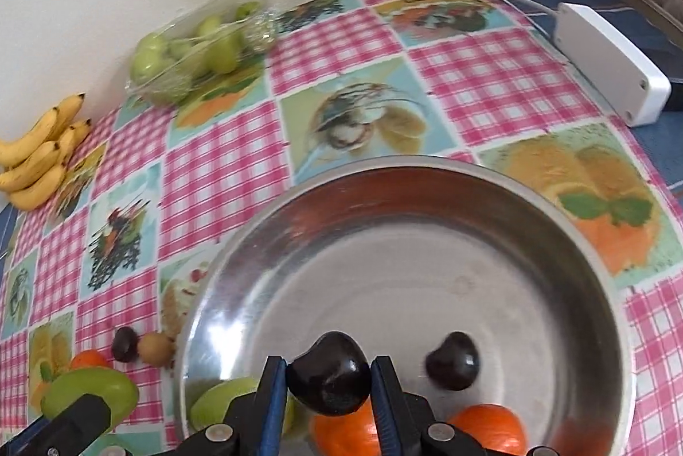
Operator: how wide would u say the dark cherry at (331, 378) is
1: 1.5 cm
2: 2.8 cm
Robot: 2: 2.8 cm
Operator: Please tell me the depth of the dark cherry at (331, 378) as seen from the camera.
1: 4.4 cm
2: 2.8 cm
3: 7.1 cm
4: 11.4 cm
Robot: 4: 11.4 cm
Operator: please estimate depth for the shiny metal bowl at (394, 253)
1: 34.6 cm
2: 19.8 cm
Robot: 2: 19.8 cm
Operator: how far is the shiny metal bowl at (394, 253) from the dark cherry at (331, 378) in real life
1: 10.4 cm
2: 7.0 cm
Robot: 1: 10.4 cm
